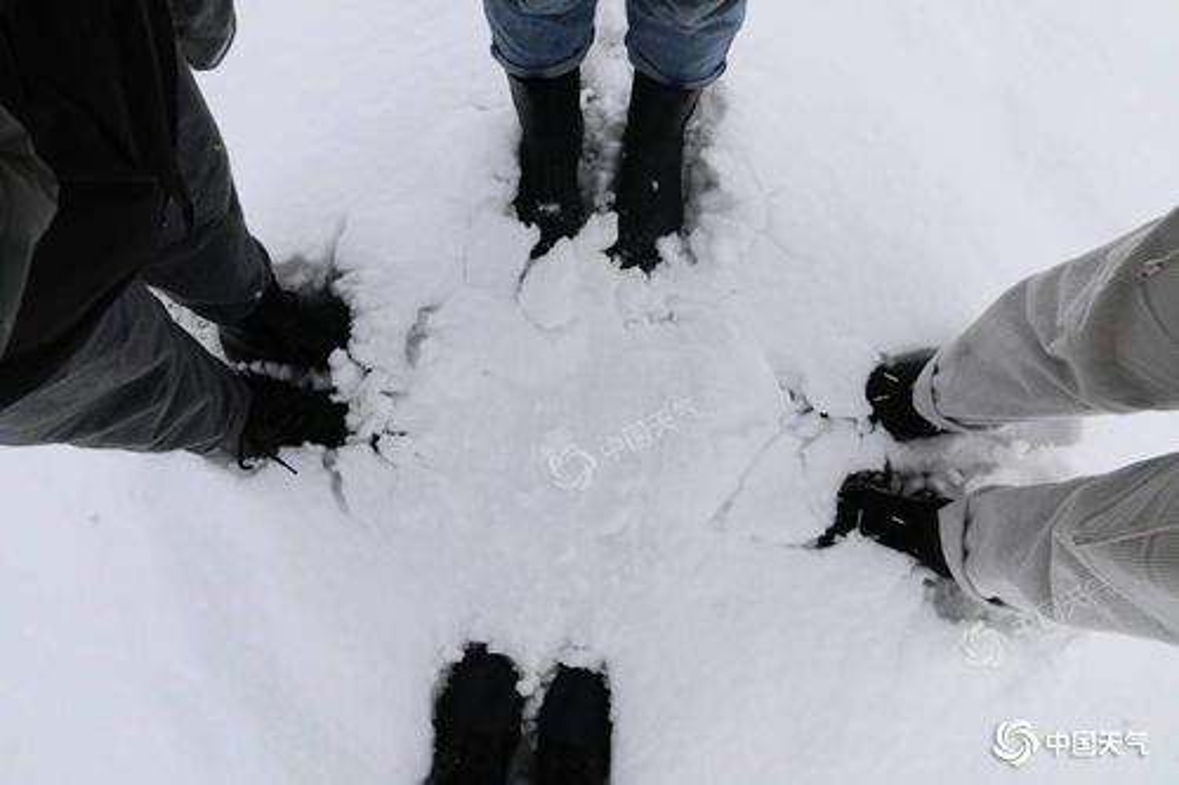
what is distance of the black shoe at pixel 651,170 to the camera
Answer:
About 1575 mm from the camera.
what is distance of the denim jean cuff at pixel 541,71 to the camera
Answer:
About 1389 mm from the camera.
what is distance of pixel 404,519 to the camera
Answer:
About 1575 mm from the camera.
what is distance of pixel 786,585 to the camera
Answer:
About 1573 mm from the camera.
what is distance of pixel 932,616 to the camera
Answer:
About 1575 mm from the camera.
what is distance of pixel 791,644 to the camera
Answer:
About 1558 mm from the camera.
